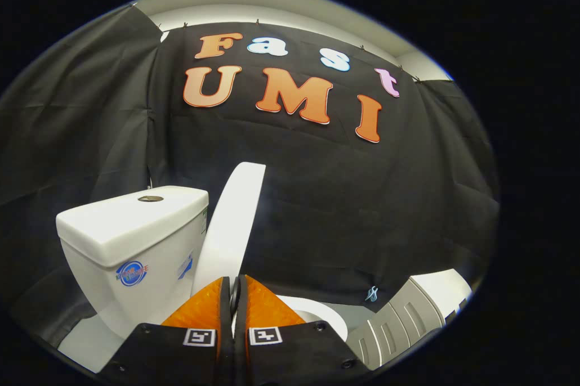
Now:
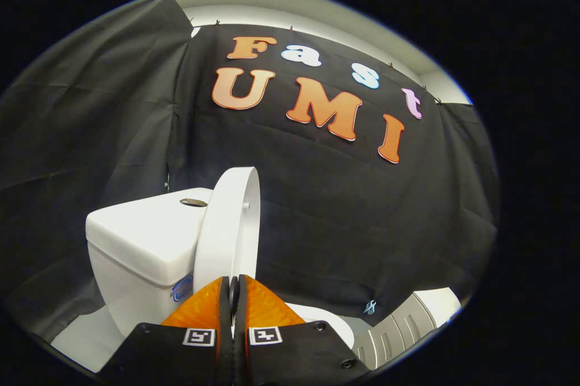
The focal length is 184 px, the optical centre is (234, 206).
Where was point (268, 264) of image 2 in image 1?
[257, 256]
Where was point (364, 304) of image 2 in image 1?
[365, 290]
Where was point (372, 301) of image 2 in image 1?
[373, 287]
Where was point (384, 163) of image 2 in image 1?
[364, 143]
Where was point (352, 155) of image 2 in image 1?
[328, 138]
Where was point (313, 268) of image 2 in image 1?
[305, 257]
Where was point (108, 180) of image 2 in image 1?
[93, 190]
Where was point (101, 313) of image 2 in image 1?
[98, 315]
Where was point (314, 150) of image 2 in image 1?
[288, 138]
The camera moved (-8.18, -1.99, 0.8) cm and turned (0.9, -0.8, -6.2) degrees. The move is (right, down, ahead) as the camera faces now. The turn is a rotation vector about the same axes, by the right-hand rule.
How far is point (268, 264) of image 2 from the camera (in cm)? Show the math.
Same point in image 1: (257, 256)
Lens distortion: too large to triangulate
Depth ≈ 98.9 cm
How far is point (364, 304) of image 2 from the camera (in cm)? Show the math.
Same point in image 1: (365, 290)
Lens distortion: too large to triangulate
Depth ≈ 85.8 cm
